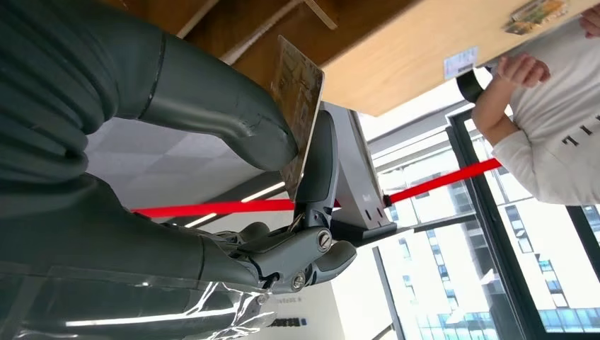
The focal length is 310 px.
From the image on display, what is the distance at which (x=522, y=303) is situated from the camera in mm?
3004

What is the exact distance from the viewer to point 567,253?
9.435 ft

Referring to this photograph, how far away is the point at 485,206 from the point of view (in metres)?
3.31

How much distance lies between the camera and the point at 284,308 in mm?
3647

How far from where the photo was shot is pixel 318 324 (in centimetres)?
331.3

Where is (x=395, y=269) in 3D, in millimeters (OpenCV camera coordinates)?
(1305, 1295, 4122)

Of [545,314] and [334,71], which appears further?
[545,314]

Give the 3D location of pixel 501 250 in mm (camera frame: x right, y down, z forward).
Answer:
(2115, 801, 3167)

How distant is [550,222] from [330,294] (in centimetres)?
231.8

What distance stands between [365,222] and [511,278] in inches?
108.05

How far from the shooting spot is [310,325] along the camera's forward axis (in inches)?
133.33

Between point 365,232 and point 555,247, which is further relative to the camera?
point 555,247

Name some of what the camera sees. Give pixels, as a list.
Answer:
- room key card (297, 106)

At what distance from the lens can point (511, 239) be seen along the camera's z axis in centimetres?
317.1

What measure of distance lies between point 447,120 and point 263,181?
2.33m

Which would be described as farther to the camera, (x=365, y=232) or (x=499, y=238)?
(x=499, y=238)

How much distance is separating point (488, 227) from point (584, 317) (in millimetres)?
1052

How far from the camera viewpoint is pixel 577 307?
279.0cm
